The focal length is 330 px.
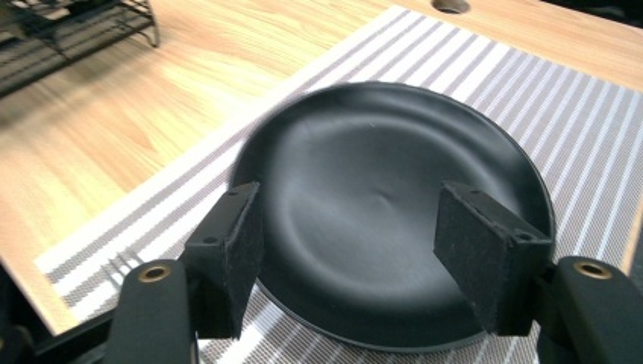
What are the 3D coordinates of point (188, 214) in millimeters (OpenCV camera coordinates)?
(-95, 24, 237)

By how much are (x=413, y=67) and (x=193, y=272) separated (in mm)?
332

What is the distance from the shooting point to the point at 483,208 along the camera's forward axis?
0.083 meters

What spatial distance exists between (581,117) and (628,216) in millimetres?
106

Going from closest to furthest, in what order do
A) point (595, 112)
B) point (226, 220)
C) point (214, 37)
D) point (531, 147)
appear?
point (226, 220), point (531, 147), point (595, 112), point (214, 37)

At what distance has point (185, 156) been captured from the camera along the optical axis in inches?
10.63

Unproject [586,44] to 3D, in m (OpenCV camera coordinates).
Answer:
(0.301, -0.156, 0.372)

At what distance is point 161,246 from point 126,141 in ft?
0.372

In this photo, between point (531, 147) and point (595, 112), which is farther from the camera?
point (595, 112)

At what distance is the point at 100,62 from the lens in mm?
349

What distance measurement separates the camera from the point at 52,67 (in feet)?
1.117

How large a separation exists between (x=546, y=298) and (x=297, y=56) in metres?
0.338

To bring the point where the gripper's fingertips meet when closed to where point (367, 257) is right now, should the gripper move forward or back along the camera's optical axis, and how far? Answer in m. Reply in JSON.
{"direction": "forward", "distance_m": 0.101}

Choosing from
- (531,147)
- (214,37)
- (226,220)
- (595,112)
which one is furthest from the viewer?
(214,37)

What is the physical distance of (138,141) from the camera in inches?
11.03

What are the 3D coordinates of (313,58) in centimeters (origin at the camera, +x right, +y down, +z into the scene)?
(-0.8, -13.3, 35.4)

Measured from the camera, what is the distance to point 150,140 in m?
0.282

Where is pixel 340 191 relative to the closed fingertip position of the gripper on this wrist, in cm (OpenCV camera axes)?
(0.5, 0.1, 13.1)

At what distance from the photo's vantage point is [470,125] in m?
0.263

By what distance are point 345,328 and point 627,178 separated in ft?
0.843

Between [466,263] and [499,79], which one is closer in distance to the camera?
[466,263]

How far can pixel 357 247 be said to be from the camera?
0.217m

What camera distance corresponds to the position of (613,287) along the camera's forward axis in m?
0.058

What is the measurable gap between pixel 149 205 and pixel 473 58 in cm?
34.7

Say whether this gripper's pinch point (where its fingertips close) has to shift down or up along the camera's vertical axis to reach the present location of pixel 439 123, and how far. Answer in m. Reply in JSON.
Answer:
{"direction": "up", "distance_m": 0.055}

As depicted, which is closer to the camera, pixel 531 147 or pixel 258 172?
pixel 258 172

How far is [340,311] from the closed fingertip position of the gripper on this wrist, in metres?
0.101
